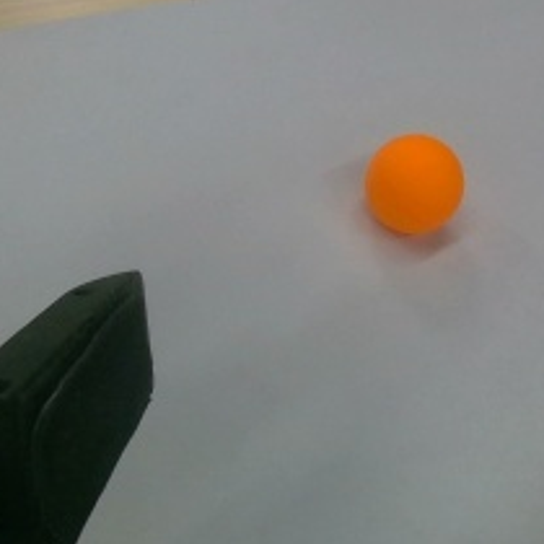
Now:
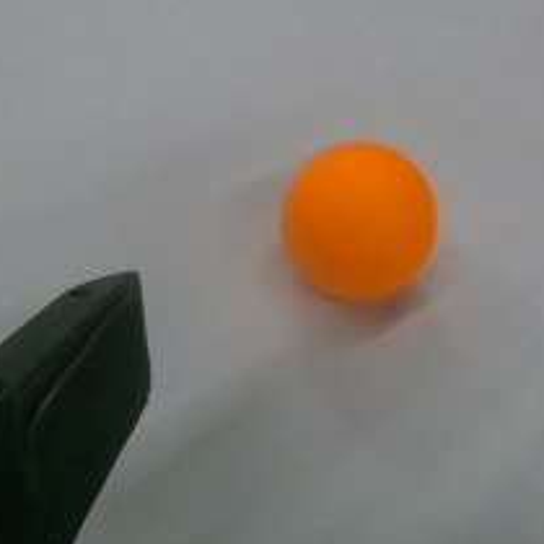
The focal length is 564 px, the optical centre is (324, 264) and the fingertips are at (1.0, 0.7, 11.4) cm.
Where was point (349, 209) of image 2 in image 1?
[411, 174]
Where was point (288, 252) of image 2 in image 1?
[371, 203]
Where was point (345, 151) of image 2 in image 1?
[408, 140]
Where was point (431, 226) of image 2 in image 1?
[461, 189]
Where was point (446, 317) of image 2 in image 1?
[472, 250]
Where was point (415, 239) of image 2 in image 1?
[450, 197]
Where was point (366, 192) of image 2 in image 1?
[421, 165]
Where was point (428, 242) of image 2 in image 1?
[458, 199]
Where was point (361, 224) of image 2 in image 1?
[418, 183]
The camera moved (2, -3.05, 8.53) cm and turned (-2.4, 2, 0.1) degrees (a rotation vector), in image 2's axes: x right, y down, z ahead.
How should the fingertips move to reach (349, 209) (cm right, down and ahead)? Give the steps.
In image 1: (411, 174)
Lens distortion: small
Corrected for the turn = (411, 174) rotated by (2.4, -2, -0.1) degrees = (391, 150)
Parallax in y = 150 - 209 = -59 px
Pixels from centre = 150 - 264 = -114 px
Depth = (focal length × move down - pixels from centre × move ahead) / parallax = (564 × (-3.05) - (-114) × 8.53) / (-59) = (-1720.2 - (-972.42)) / (-59) = -747.78 / (-59) = 12.7 cm
Right of the camera = (x - centre x) × depth / focal length = (349 - 324) × 12.7 / 564 = 0.6 cm
Down from the camera = (y - centre y) × depth / focal length = (209 - 264) × 12.7 / 564 = -1.2 cm
From the fingertips = (right, down, depth) - fingertips = (0.6, -1.2, 12.7) - (1.0, 0.7, 11.4) = (-0.4, -1.9, 1.3) cm
Between the fingers? no
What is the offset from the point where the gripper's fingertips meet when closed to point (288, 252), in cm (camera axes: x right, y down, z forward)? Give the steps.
In image 1: (371, 203)
Lens distortion: small
Corrected for the turn = (371, 203) rotated by (2.4, -2, -0.1) degrees = (351, 179)
Parallax in y = 179 - 252 = -73 px
Pixels from centre = 179 - 264 = -85 px
Depth = (focal length × move down - pixels from centre × move ahead) / parallax = (564 × (-3.05) - (-85) × 8.53) / (-73) = (-1720.2 - (-725.05)) / (-73) = -995.15 / (-73) = 13.6 cm
Right of the camera = (x - centre x) × depth / focal length = (288 - 324) × 13.6 / 564 = -0.9 cm
Down from the camera = (y - centre y) × depth / focal length = (252 - 264) × 13.6 / 564 = -0.3 cm
From the fingertips = (right, down, depth) - fingertips = (-0.9, -0.3, 13.6) - (1.0, 0.7, 11.4) = (-1.9, -1.0, 2.2) cm
Between the fingers? no
